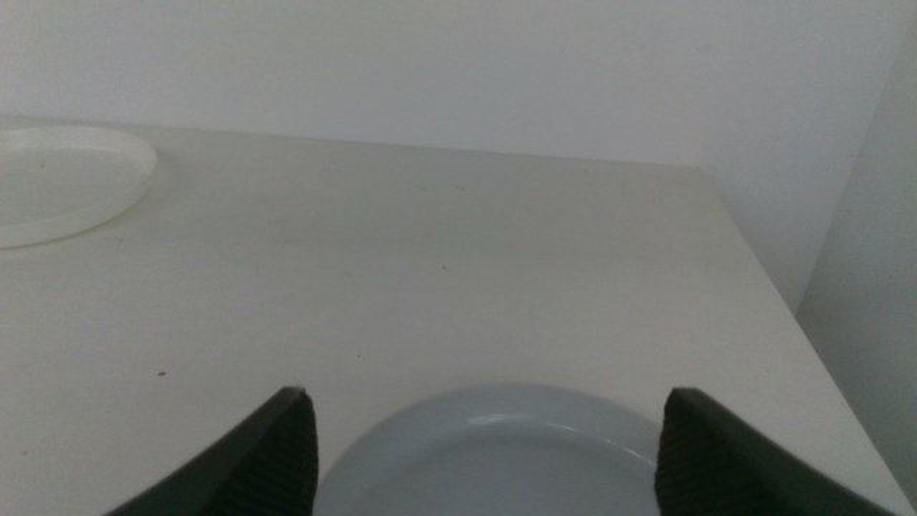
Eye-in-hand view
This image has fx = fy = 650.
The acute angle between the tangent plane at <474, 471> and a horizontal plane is 3°.
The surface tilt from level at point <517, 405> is 36°.
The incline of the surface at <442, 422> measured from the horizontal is 43°.
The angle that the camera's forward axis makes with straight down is 60°.
